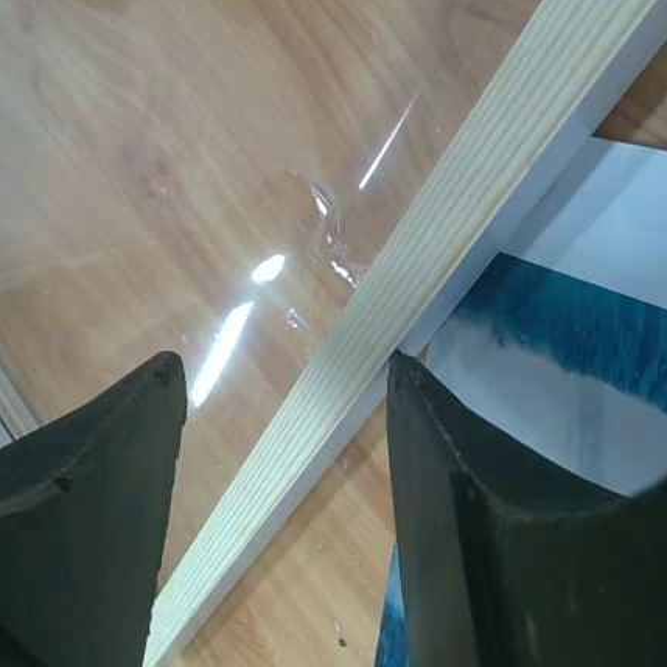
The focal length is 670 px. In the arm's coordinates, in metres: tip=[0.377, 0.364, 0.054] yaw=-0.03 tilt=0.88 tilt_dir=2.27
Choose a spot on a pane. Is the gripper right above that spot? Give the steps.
Pane: pixel (179, 92)
Going straight down, the gripper lands at: (328, 346)
Offset right in the picture: about -0.070 m
Offset up in the picture: about 0.062 m
Picture right, in the arm's axes = (cos(yaw), sin(yaw)) = (cos(-0.03), sin(-0.03)) = (1.000, -0.030)
Picture up, in the arm's axes = (-sin(yaw), cos(yaw)) = (0.030, 1.000)
Move = offset right * picture right + offset up * picture up = -0.070 * (1.000, -0.030) + 0.062 * (0.030, 1.000) = (-0.068, 0.064) m
Target = tip + move = (0.377, 0.364) + (-0.068, 0.064) = (0.309, 0.428) m
Length of the move = sqrt((-0.068)^2 + 0.064^2) = 0.093 m
Lined up (within 0.02 m)? 0.093 >= 0.02, so no
